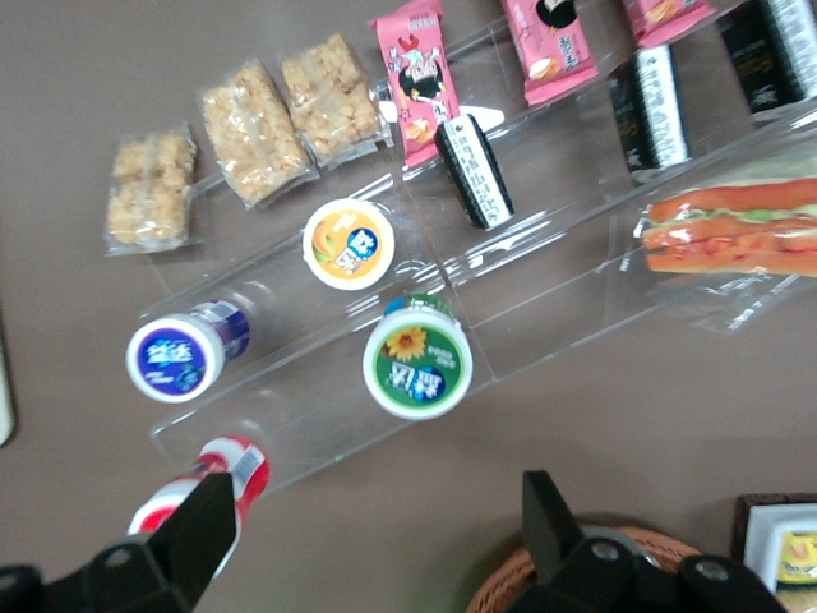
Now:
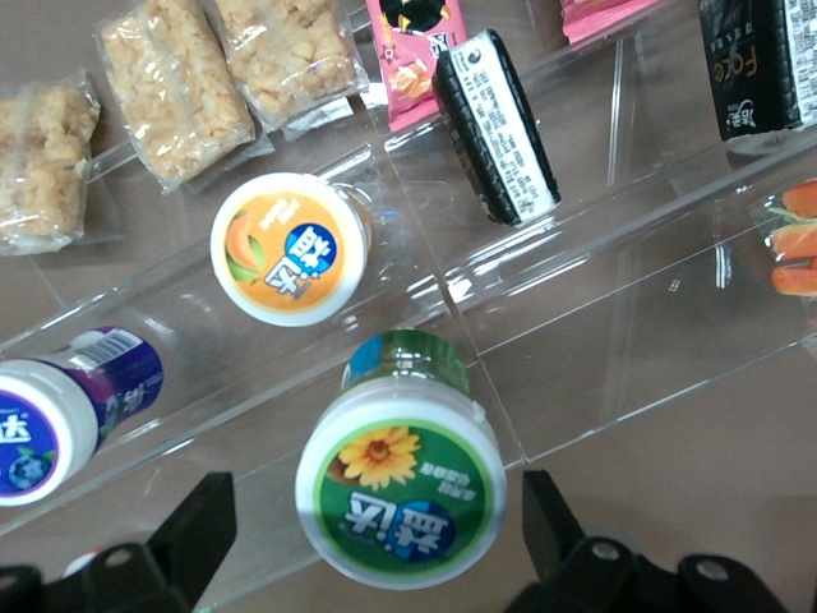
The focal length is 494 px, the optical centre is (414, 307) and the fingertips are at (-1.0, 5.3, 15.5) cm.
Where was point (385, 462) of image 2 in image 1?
[409, 346]
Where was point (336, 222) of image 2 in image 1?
[377, 227]
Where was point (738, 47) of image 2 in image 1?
[627, 116]
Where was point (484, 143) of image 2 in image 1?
[465, 179]
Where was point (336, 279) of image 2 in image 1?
[377, 261]
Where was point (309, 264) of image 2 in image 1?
[361, 252]
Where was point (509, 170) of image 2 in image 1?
[481, 195]
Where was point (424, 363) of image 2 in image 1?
[429, 304]
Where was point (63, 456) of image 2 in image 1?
[209, 370]
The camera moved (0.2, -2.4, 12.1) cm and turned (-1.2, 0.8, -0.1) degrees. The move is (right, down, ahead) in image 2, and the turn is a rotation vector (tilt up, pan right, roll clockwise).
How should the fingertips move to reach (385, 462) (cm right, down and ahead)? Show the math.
Same point in image 1: (409, 346)
Lens distortion: small
Without the rotation = (409, 346) rotated by (1.2, -0.8, 0.1) degrees = (402, 336)
Parallax in y = 336 - 462 = -126 px
Pixels from centre = 336 - 307 = 29 px
Depth = (focal length * move down - pixels from centre * move ahead) / parallax = (494 * (-2.4) - 29 * 12.1) / (-126) = (-1185.6 - 350.9) / (-126) = -1536.5 / (-126) = 12.2 cm
Right of the camera = (x - centre x) * depth / focal length = (385 - 414) * 12.2 / 494 = -0.7 cm
Down from the camera = (y - centre y) * depth / focal length = (462 - 307) * 12.2 / 494 = 3.8 cm
From the fingertips = (right, down, depth) - fingertips = (-0.7, 3.8, 12.2) - (-1.0, 5.3, 15.5) = (0.3, -1.5, -3.3) cm
Would the fingertips close on that exact spot? no
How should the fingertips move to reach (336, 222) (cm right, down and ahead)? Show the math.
Same point in image 1: (377, 227)
Lens distortion: small, but the shift is too small to rely on once the turn is undone
Depth by eye: about 17.2 cm
Right of the camera = (x - centre x) * depth / focal length = (336 - 414) * 17.2 / 494 = -2.7 cm
Down from the camera = (y - centre y) * depth / focal length = (222 - 307) * 17.2 / 494 = -3.0 cm
From the fingertips = (right, down, depth) - fingertips = (-2.7, -3.0, 17.2) - (-1.0, 5.3, 15.5) = (-1.7, -8.3, 1.7) cm
Would the fingertips close on that exact spot? no
